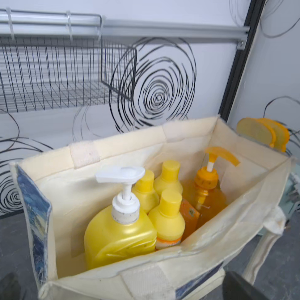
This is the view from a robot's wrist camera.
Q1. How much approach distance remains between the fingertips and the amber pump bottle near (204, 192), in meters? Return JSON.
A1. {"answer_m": 0.231}

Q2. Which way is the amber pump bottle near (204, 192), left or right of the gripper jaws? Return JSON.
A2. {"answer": "right"}

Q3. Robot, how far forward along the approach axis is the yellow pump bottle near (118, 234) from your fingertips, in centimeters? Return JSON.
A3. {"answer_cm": 12.4}

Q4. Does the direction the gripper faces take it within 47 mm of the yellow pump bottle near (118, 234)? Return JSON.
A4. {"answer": false}

